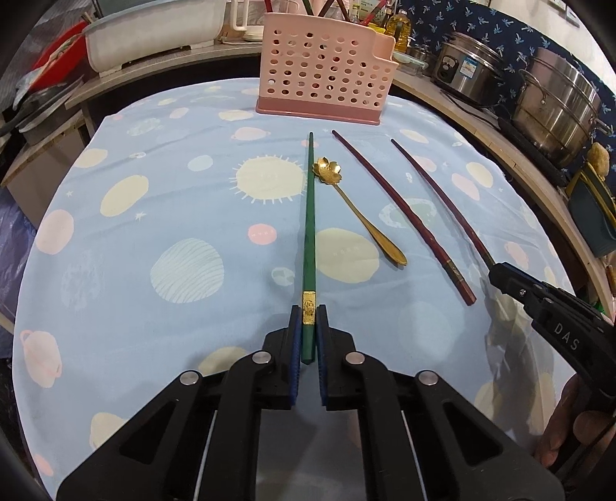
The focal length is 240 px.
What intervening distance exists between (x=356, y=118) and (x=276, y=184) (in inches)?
7.84

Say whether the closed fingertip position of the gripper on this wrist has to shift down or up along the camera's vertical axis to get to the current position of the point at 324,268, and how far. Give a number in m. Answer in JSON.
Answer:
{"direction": "up", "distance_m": 0.023}

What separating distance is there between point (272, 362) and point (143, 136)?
0.994 ft

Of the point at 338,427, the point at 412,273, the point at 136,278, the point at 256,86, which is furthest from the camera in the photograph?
the point at 256,86

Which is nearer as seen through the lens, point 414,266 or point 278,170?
point 414,266

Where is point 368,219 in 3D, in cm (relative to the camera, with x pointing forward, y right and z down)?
(18.2, 4.7, -2.4)

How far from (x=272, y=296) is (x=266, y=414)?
0.066 meters

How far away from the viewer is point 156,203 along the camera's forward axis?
0.160 metres

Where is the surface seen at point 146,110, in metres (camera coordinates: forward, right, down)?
(0.271, -0.266, -0.231)

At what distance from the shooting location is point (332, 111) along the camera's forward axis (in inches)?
11.31

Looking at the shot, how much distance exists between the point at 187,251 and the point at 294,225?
0.076 m

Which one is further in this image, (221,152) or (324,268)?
(221,152)

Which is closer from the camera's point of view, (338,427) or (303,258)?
(338,427)

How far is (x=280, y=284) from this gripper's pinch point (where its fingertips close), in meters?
0.023

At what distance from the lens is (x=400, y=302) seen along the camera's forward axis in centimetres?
14.3

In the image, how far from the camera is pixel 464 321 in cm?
13.9

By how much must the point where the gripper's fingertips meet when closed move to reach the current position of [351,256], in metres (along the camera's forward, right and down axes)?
(0.028, 0.029, -0.031)

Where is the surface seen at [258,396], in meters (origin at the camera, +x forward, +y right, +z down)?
(0.061, -0.015, 0.044)

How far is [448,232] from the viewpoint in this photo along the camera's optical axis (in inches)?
7.48

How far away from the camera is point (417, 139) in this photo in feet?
0.999

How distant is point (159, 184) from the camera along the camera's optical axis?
0.566ft

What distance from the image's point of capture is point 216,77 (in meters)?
0.456

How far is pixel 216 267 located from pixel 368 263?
9.9 centimetres

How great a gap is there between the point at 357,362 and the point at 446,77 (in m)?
0.925

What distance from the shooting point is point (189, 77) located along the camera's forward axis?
0.413 metres

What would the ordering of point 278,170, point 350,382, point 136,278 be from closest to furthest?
point 350,382, point 136,278, point 278,170

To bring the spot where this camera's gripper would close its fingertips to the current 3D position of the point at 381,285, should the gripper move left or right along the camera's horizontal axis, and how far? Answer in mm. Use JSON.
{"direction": "right", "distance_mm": 48}
